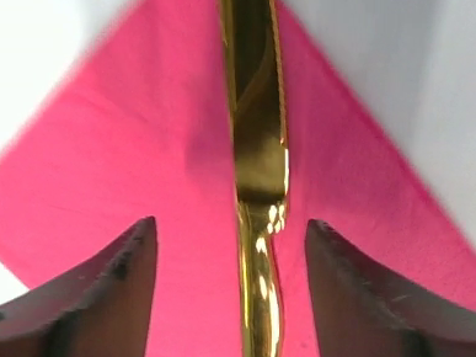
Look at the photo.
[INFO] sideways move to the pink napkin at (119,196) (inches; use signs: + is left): 2
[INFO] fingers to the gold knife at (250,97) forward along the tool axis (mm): 32
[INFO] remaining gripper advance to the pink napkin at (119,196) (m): 0.03
